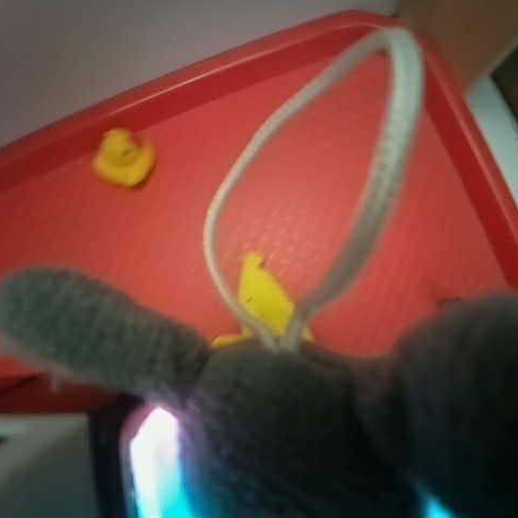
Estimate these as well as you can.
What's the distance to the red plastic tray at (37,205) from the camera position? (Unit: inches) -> 8.3 in
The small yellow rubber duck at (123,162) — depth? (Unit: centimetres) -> 20.4 cm
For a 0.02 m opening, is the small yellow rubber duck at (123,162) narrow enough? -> no
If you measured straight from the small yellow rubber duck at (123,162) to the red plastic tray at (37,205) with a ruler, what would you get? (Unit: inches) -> 2.5 in
